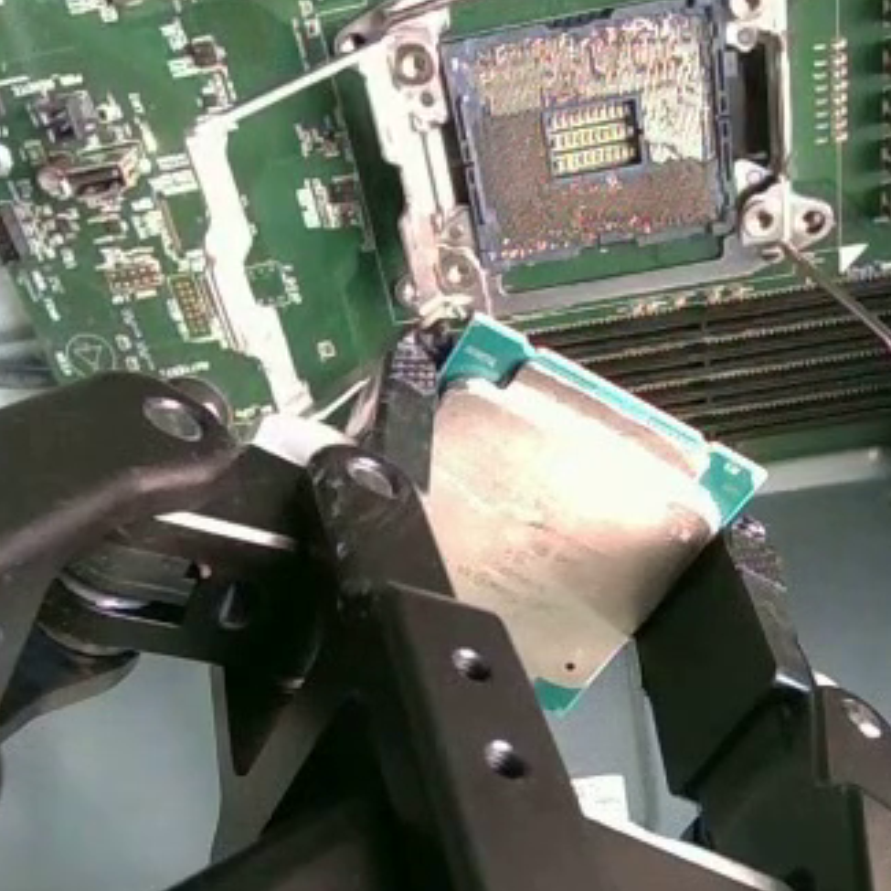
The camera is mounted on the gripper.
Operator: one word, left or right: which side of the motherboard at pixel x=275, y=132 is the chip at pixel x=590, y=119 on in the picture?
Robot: Right
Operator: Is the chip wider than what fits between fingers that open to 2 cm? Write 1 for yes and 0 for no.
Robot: 1
